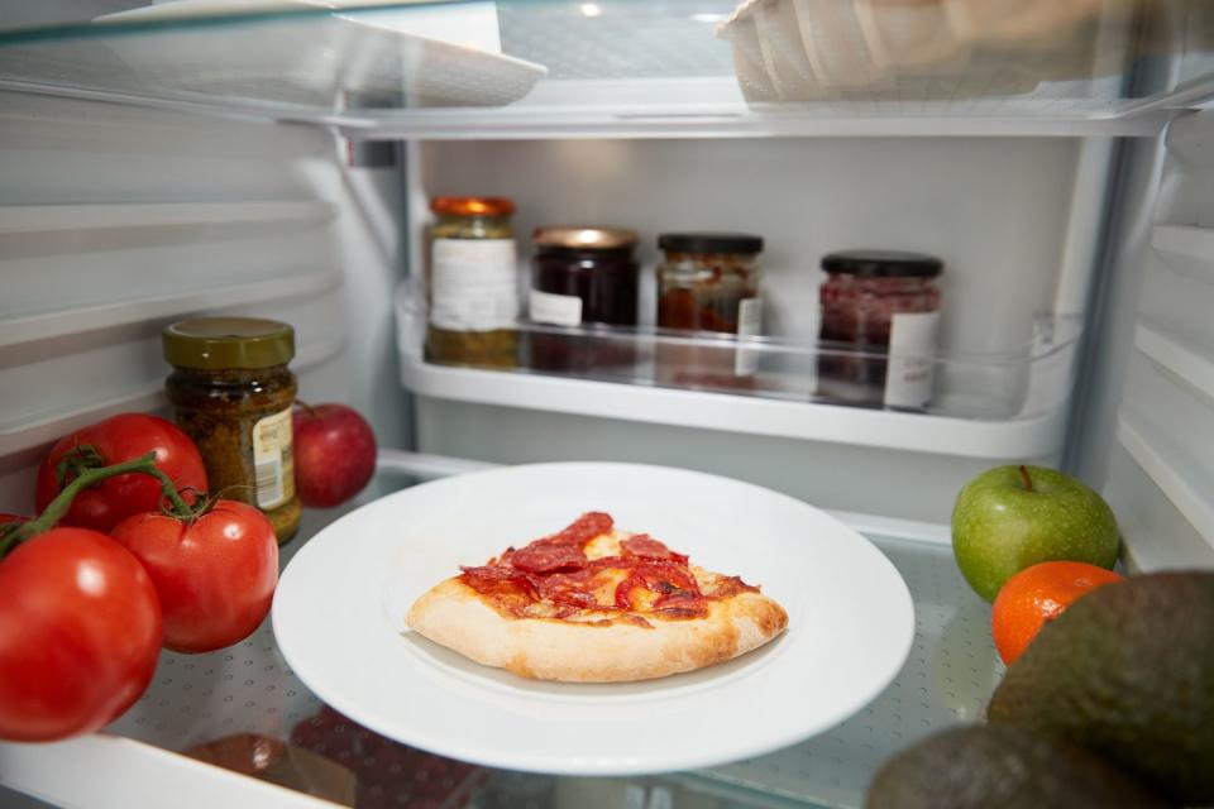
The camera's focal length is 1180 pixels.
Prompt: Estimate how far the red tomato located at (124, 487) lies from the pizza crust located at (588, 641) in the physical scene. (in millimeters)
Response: 223

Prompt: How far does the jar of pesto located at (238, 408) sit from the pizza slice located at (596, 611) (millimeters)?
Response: 206

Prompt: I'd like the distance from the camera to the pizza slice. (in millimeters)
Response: 497

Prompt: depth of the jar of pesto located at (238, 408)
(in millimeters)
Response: 570

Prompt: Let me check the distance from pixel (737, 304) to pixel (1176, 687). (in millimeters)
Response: 374

